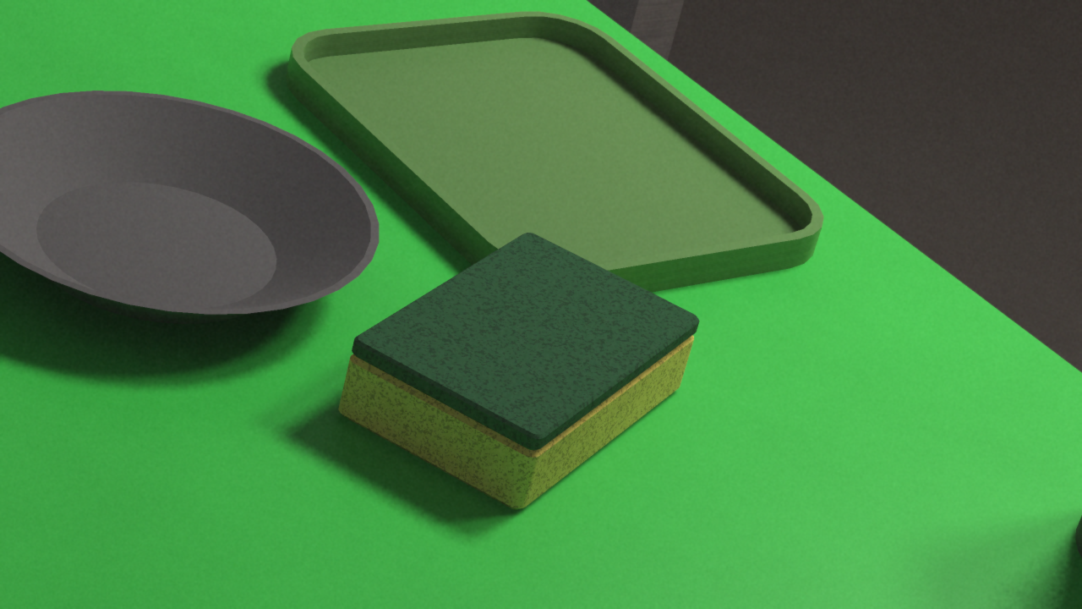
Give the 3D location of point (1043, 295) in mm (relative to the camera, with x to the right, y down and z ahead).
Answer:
(450, -8, 2406)

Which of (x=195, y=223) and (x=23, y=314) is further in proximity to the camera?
(x=195, y=223)

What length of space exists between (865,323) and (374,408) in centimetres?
22.6

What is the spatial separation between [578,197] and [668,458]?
16.7cm

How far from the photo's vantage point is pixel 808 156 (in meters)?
2.542

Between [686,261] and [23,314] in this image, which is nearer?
[23,314]

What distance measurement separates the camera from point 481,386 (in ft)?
2.765

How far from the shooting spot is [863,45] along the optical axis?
2799 mm

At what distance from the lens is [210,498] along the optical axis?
0.811 m

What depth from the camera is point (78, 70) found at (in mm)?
1027

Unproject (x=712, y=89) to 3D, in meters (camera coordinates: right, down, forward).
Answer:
(0.167, -0.210, 2.621)

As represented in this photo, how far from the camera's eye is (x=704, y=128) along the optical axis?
3.562 ft

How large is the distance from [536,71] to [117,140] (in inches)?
8.49

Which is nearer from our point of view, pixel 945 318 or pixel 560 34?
pixel 945 318

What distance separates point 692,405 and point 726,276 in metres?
0.094

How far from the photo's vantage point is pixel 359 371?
0.853 m

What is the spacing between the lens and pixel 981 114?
2.716 m
